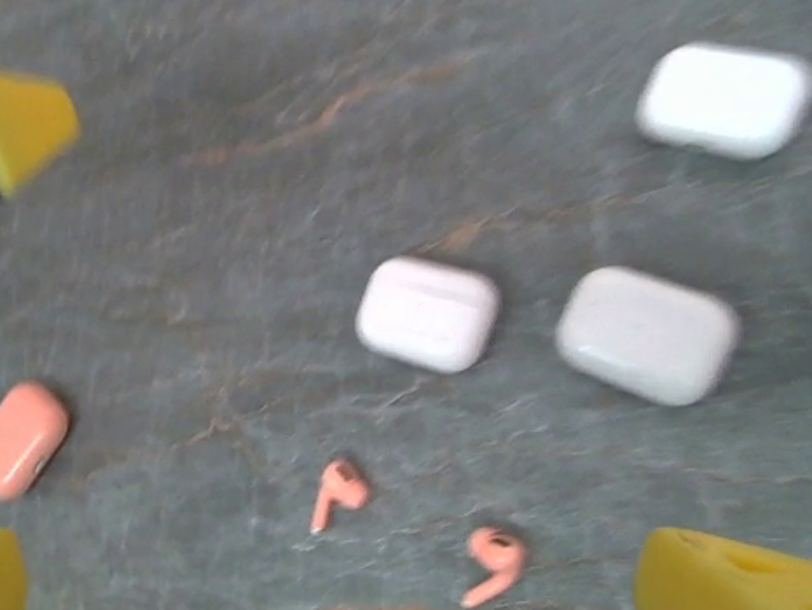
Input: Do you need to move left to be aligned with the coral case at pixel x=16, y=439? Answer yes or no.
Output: Yes.
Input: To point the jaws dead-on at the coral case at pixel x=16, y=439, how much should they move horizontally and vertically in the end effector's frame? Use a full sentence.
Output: To center the coral case at pixel x=16, y=439 on the tool axis, the gripper moves 167mm left and 154mm down.
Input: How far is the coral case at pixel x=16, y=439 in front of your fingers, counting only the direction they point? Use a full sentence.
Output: The gripper's remaining advance to be level with the coral case at pixel x=16, y=439 is 228mm.
